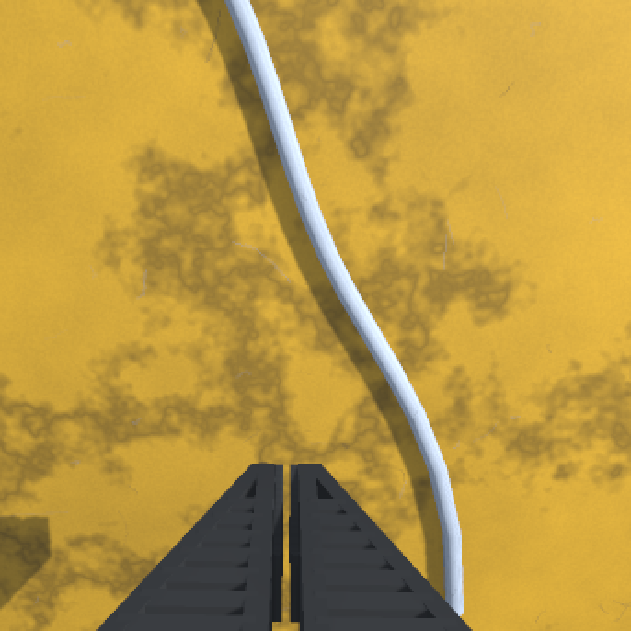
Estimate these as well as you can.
Estimate depth: the surface at (155, 160). Tell me briefly.

About 17 cm.

Which sits in front relative to the camera, the surface at (287, 418) or the surface at (291, 72)? Answer in a sentence.

I'd say the surface at (291, 72).

Please tell me the depth of the surface at (508, 227) as seen from the camera. Answer in a sentence.

The camera is 18 cm from the surface at (508, 227).

Check whether the surface at (24, 593) lies at a greater depth than the surface at (39, 126). True or false?

true

From the surface at (107, 214), how far is the surface at (291, 72)? Tell me briefly.

6 cm or so.

